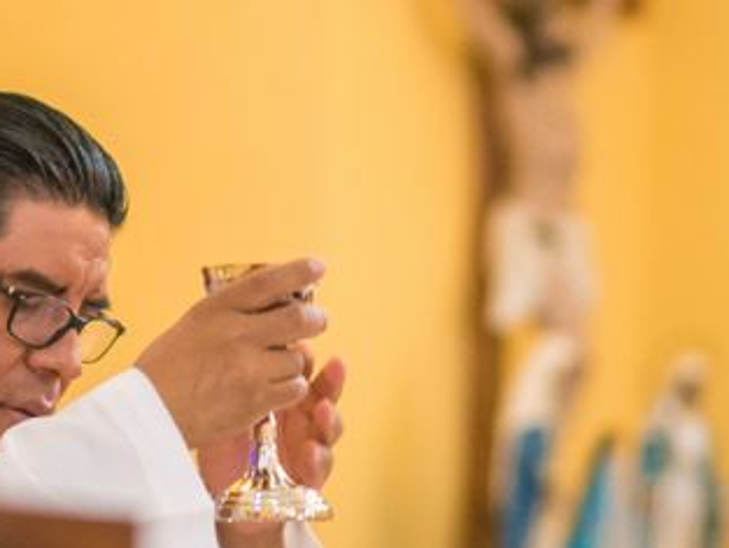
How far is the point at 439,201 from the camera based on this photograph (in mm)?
7266

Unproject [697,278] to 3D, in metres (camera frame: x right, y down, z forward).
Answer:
(1.05, 0.01, 8.37)

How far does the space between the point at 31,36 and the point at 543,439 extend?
7.22 feet

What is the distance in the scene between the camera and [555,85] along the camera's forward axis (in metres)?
7.38

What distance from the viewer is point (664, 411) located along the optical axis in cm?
754

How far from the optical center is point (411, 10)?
7137 millimetres

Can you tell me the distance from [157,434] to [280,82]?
4.72 m

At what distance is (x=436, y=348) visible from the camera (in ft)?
23.8

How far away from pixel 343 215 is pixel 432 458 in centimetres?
91

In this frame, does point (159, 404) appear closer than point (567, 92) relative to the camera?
Yes

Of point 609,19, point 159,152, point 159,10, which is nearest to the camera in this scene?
point 159,152

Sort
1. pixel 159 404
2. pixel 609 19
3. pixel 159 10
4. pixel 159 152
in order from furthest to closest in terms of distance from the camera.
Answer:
pixel 609 19 → pixel 159 10 → pixel 159 152 → pixel 159 404

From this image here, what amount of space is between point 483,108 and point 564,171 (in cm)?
30

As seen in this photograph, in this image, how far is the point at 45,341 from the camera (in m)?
2.13

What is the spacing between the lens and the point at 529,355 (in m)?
7.34

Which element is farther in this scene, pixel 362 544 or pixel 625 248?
pixel 625 248

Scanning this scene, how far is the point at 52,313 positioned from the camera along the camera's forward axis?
84.3 inches

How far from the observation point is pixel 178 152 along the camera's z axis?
5.63 meters

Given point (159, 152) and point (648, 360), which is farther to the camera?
point (648, 360)

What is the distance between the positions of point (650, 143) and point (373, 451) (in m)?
1.97

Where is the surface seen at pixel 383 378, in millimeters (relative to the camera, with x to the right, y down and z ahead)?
(48, 273, 6908)

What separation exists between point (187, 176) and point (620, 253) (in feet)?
11.4

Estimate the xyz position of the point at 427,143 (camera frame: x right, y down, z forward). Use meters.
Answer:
(0.17, -0.36, 7.22)
